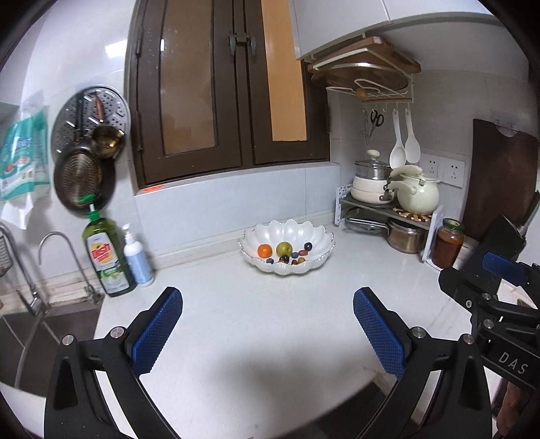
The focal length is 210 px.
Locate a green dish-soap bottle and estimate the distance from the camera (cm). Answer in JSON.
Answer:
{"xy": [106, 256], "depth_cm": 42.8}

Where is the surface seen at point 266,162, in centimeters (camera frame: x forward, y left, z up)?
(74.0, 0.7, 24.7)

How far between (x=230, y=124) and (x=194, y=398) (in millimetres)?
748

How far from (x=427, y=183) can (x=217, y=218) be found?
69.5 centimetres

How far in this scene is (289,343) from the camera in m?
0.35

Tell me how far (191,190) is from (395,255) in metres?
0.69

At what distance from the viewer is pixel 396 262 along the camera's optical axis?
21.95 inches

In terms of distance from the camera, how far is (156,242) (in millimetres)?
596

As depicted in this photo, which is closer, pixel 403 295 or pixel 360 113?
pixel 403 295

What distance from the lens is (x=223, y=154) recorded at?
0.66m

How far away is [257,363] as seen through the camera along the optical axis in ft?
1.04

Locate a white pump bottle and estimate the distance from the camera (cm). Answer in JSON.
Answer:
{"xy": [136, 256], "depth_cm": 48.4}

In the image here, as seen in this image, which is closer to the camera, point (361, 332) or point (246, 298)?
point (361, 332)

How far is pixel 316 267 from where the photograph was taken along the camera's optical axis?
0.58 metres

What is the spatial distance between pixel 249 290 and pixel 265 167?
443 millimetres

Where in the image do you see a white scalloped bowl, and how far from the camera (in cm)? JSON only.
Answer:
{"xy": [287, 236], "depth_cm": 72.6}

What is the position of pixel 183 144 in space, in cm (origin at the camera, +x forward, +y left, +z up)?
(60.6, 28.1, 28.1)

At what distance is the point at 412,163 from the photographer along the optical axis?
0.58 m

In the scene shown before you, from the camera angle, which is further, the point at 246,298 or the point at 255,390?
the point at 246,298

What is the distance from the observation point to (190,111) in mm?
574
